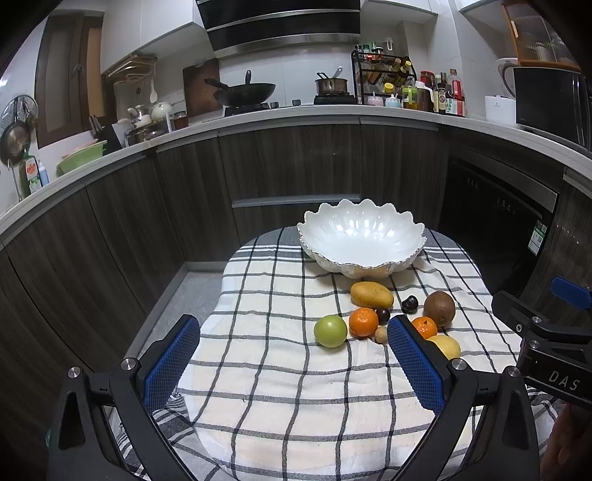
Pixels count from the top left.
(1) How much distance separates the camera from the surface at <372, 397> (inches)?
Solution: 9.2 in.
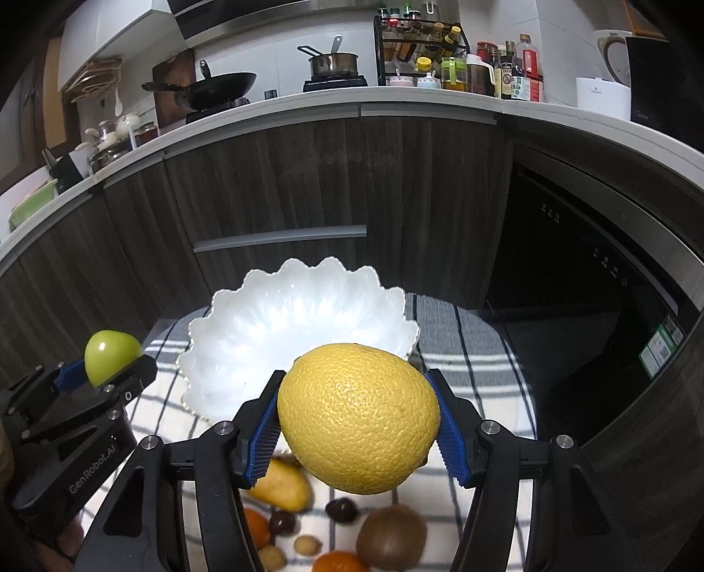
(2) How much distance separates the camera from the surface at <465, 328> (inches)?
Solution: 14.4 in.
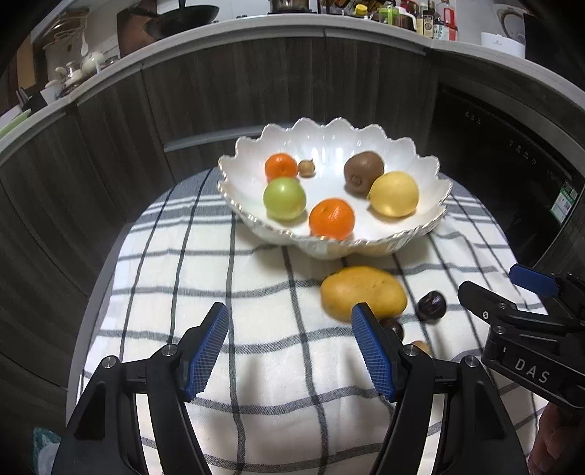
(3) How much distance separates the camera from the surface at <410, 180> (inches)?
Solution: 8.9 in.
